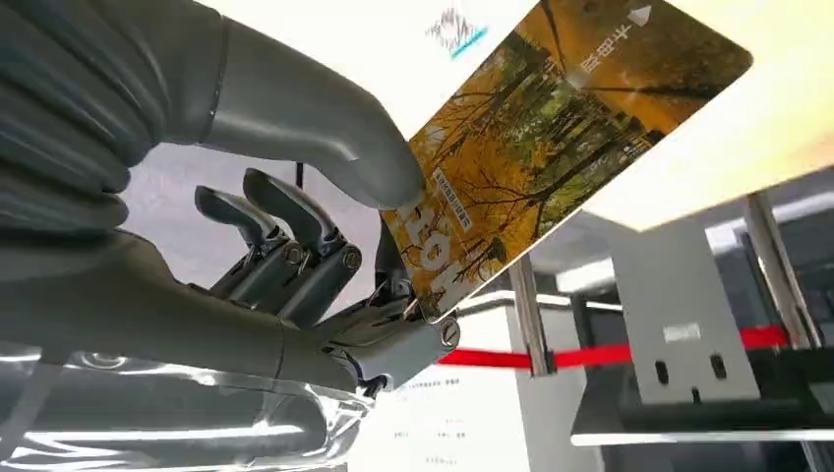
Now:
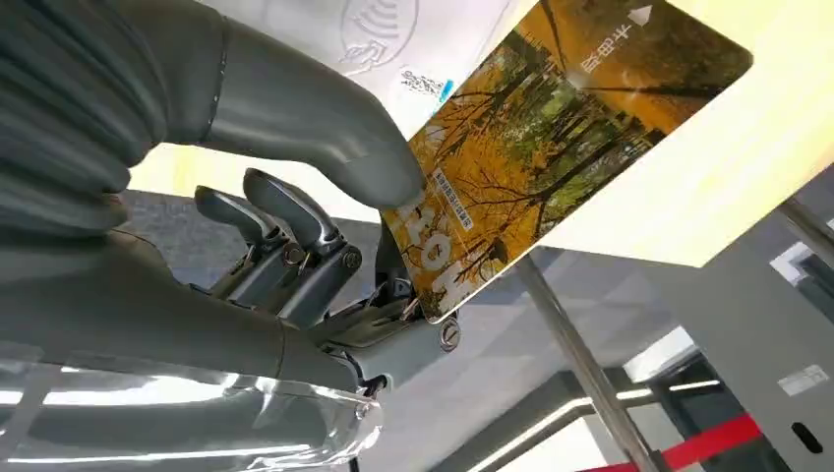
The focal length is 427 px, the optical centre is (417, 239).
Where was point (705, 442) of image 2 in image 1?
[594, 354]
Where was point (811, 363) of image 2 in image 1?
[694, 322]
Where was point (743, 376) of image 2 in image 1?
[640, 317]
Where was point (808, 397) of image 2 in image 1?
[679, 346]
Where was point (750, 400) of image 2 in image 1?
[636, 337]
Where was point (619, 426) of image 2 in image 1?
[529, 326]
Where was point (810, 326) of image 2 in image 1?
[709, 295]
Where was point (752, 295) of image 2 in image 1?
[679, 257]
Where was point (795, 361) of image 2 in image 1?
[683, 317]
